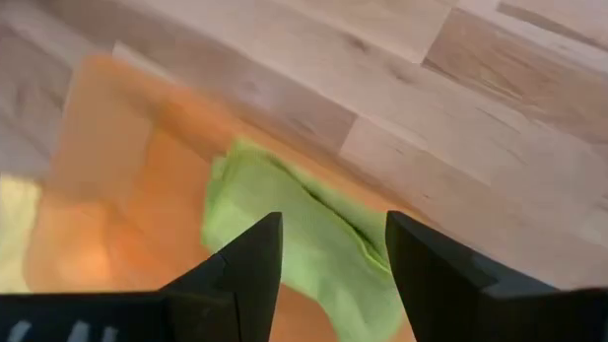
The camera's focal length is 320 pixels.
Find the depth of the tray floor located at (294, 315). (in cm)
23.4 cm or so.

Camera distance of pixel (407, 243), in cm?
Close to 8.7 cm.

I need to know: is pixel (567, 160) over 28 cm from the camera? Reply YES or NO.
NO

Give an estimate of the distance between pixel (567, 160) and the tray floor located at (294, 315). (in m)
I'd say 0.197 m.

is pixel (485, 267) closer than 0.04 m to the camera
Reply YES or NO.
NO

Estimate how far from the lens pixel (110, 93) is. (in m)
Approximately 0.290 m.

